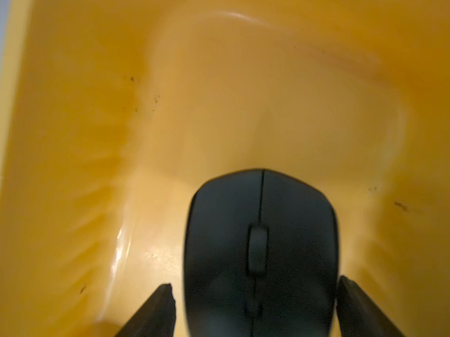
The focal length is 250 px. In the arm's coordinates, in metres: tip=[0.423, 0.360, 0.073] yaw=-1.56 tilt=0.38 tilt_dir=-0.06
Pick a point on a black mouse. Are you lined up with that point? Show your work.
Black mouse: at (261, 238)
Going straight down, the gripper lands at: (255, 299)
Gap right in the picture ≈ 0.001 m
Gap up in the picture ≈ 0.029 m
Picture right, in the arm's axes = (cos(yaw), sin(yaw)) = (cos(-1.56), sin(-1.56)) = (0.011, -1.000)
Picture up, in the arm's axes = (-sin(yaw), cos(yaw)) = (1.000, 0.011)
Move = gap right × picture right + gap up × picture up = 0.001 × (0.011, -1.000) + 0.029 × (1.000, 0.011) = (0.029, -0.001) m
New position = tip + move = (0.423, 0.360) + (0.029, -0.001) = (0.452, 0.359) m
Length of the move = √(0.029² + (-0.001)²) = 0.029 m
Lined up (within 0.02 m)? 0.029 ≥ 0.02, so no
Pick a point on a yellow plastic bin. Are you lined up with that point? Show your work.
Yellow plastic bin: at (372, 69)
Going straight down, the gripper lands at: (255, 299)
Gap right in the picture ≈ 0.061 m
Gap up in the picture ≈ 0.091 m
Picture right, in the arm's axes = (cos(yaw), sin(yaw)) = (cos(-1.56), sin(-1.56)) = (0.011, -1.000)
Picture up, in the arm's axes = (-sin(yaw), cos(yaw)) = (1.000, 0.011)
Move = gap right × picture right + gap up × picture up = 0.061 × (0.011, -1.000) + 0.091 × (1.000, 0.011) = (0.092, -0.060) m
New position = tip + move = (0.423, 0.360) + (0.092, -0.060) = (0.515, 0.300) m
Length of the move = √(0.092² + (-0.060)²) = 0.110 m
Lined up (within 0.02 m)? 0.110 ≥ 0.02, so no
